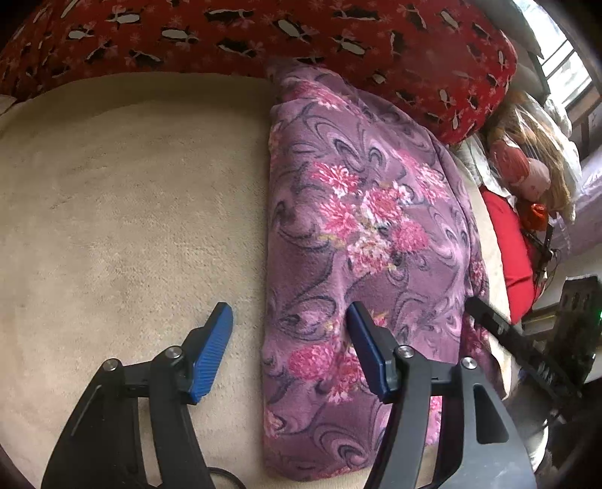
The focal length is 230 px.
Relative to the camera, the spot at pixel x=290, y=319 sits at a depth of ten centimetres.
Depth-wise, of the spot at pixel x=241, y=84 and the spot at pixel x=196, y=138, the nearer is the spot at pixel x=196, y=138.
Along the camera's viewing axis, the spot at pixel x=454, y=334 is fourteen centimetres out.
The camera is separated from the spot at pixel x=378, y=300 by twelve centimetres.
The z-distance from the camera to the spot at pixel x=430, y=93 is twenty-eight centimetres.
